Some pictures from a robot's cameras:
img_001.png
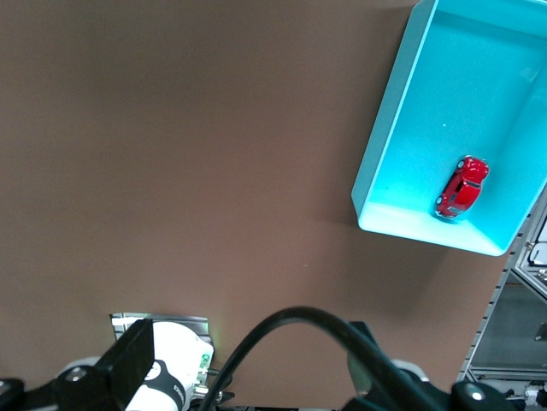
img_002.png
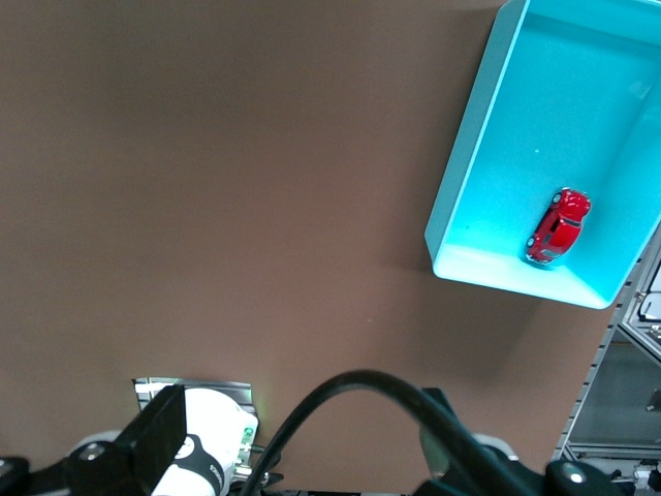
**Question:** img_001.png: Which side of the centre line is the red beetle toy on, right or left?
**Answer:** right

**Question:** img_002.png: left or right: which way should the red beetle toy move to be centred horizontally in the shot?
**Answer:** left

